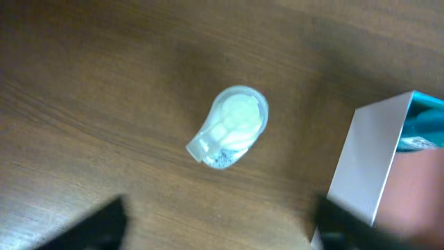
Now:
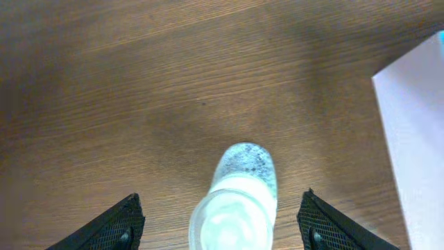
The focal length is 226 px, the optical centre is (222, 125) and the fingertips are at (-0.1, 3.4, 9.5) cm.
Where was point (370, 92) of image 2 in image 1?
[348, 120]
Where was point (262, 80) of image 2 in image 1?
[280, 68]
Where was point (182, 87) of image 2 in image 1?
[219, 38]
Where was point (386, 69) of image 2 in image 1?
[367, 107]
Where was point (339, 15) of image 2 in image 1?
[358, 55]
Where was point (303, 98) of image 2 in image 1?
[301, 98]
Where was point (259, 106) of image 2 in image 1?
[267, 85]
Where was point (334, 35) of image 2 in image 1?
[347, 67]
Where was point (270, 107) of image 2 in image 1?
[275, 91]
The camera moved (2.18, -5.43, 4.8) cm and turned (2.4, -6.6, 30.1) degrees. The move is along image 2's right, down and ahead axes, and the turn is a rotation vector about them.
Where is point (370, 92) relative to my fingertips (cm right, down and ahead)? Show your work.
Match in image 1: (348, 120)
Lens distortion: small
Corrected for the turn = (348, 120) rotated by (-2.4, 6.6, -30.1) degrees = (364, 55)
Shift in y = 55 - 92 = -37 px
Pixels from centre = 55 - 125 = -70 px
Depth = (focal length · move down - pixels from centre · move ahead) / shift = (226 · (-5.43) - (-70) · 4.8) / (-37) = (-1227.18 - (-336)) / (-37) = -891.18 / (-37) = 24.1 cm
Right of the camera ≈ 16.0 cm
Down from the camera ≈ -3.6 cm
Offset = (right, down, depth) - fingertips = (16.0, -3.6, 24.1) - (-0.1, 3.4, 9.5) = (16.1, -7.0, 14.6) cm
Between the fingers? no
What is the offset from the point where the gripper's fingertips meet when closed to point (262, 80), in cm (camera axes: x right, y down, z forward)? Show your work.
Match in image 1: (280, 68)
Lens distortion: small
Corrected for the turn = (280, 68) rotated by (-2.4, 6.6, -30.1) degrees = (271, 48)
Shift in y = 48 - 80 = -32 px
Pixels from centre = 48 - 125 = -77 px
Depth = (focal length · move down - pixels from centre · move ahead) / shift = (226 · (-5.43) - (-77) · 4.8) / (-32) = (-1227.18 - (-369.6)) / (-32) = -857.58 / (-32) = 26.8 cm
Right of the camera = (x - centre x) · depth / focal length = (262 - 222) · 26.8 / 226 = 4.7 cm
Down from the camera = (y - centre y) · depth / focal length = (80 - 125) · 26.8 / 226 = -5.3 cm
Offset = (right, down, depth) - fingertips = (4.7, -5.3, 26.8) - (-0.1, 3.4, 9.5) = (4.8, -8.7, 17.3) cm
Between the fingers? no
